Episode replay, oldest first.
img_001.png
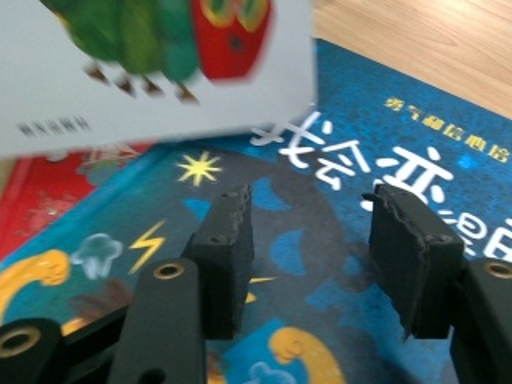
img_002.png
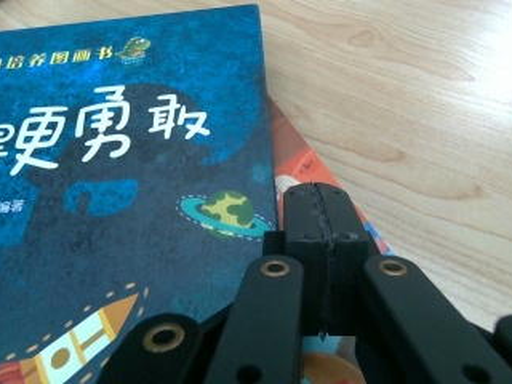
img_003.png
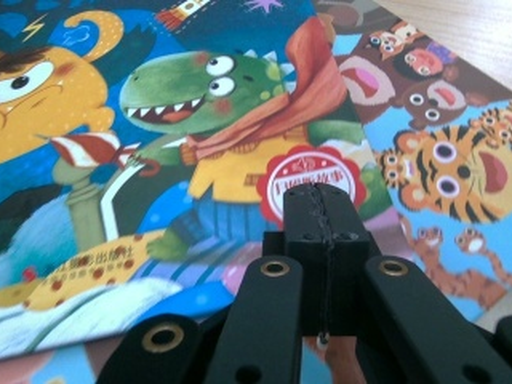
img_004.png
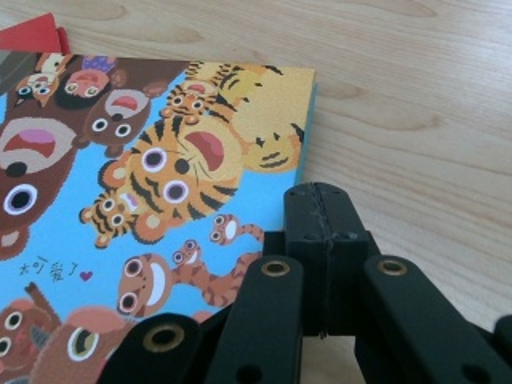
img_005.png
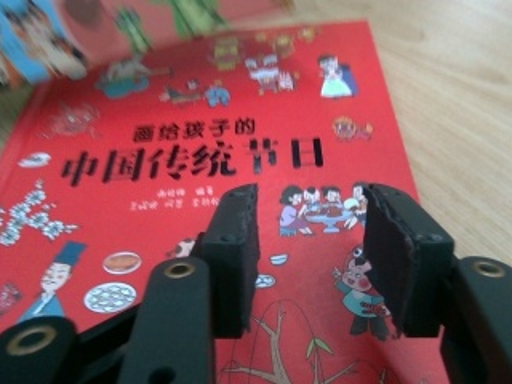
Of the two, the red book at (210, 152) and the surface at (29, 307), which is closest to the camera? The surface at (29, 307).
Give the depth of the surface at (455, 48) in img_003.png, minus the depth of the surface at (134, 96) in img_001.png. 0.057 m.
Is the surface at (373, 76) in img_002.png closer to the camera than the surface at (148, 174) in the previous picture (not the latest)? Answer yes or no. No.
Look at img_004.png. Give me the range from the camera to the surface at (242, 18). 0.175 m.
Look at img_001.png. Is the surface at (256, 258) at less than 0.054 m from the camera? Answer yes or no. No.
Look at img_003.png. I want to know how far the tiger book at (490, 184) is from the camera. 0.119 m.
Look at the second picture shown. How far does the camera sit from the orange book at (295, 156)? 0.127 m.
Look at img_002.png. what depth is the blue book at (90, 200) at 0.107 m.
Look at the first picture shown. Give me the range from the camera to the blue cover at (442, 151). 0.132 m.
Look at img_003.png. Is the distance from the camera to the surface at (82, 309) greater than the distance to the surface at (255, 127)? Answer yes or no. No.
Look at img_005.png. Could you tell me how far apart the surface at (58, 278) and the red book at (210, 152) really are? 0.071 m.
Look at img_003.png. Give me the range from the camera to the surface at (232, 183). 0.127 m.
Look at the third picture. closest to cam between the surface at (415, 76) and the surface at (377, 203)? The surface at (377, 203).
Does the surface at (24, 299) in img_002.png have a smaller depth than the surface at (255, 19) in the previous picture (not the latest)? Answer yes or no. Yes.
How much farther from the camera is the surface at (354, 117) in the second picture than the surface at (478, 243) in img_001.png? 0.047 m.
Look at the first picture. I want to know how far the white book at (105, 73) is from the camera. 0.117 m.
